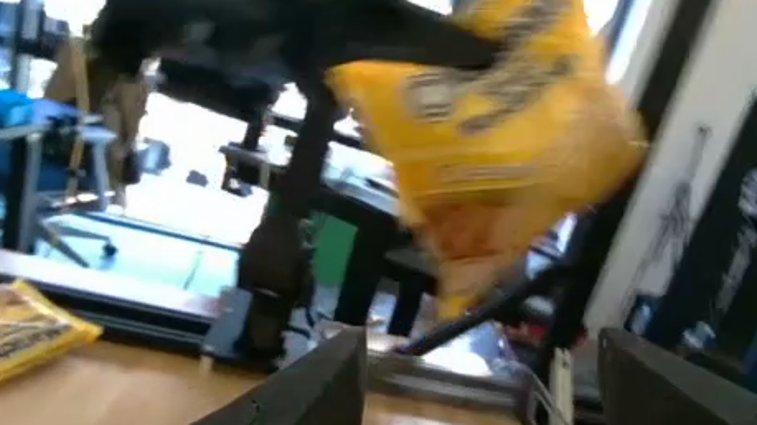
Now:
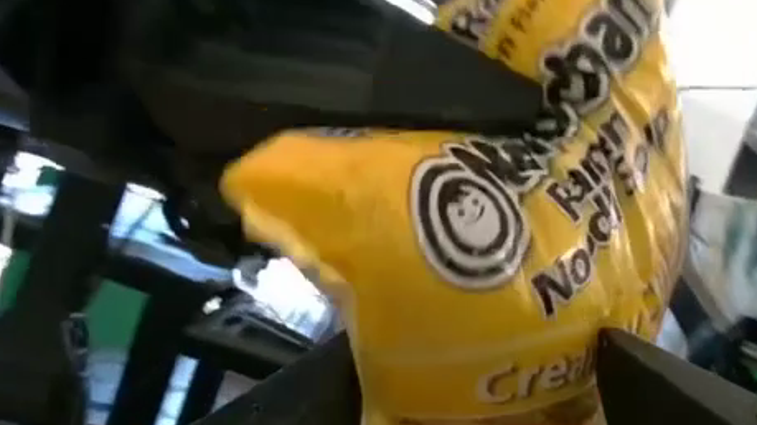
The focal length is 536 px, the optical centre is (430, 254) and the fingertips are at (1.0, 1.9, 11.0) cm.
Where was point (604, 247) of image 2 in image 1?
[512, 115]
